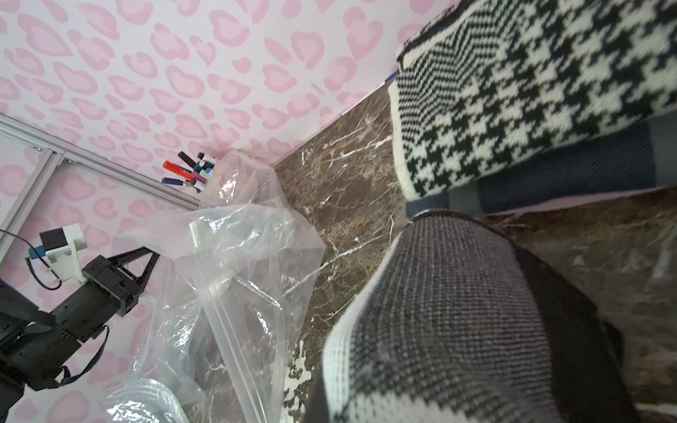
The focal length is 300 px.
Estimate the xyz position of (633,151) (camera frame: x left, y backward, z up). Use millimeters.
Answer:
(-201, -202, 38)

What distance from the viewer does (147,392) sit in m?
0.340

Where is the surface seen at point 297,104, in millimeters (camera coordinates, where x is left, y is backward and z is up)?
(87, -626, 209)

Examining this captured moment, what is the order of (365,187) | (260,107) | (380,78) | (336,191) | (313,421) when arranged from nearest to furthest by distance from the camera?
(313,421), (365,187), (336,191), (380,78), (260,107)

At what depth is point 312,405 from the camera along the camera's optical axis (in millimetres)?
75

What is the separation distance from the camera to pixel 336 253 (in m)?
0.462

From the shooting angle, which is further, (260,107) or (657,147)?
(260,107)

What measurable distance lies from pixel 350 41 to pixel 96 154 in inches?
28.82

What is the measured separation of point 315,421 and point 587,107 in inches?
9.69

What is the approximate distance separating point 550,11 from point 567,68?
0.051 metres

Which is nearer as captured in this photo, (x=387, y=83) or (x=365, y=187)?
(x=365, y=187)

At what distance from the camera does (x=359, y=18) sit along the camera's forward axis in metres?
0.480

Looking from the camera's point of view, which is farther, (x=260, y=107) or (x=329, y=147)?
(x=260, y=107)

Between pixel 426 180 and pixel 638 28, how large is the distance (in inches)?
6.47

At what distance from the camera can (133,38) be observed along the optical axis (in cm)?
52.7

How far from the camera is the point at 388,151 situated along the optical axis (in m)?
0.462

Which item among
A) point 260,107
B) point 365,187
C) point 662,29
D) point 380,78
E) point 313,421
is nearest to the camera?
point 313,421

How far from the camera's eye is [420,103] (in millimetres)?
306

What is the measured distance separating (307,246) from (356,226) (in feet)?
0.273

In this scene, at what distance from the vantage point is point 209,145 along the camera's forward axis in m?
0.742

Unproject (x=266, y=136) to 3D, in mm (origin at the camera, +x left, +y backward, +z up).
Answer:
(171, -704, 167)

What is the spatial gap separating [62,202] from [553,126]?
3.253 feet

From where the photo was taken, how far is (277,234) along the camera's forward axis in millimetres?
444
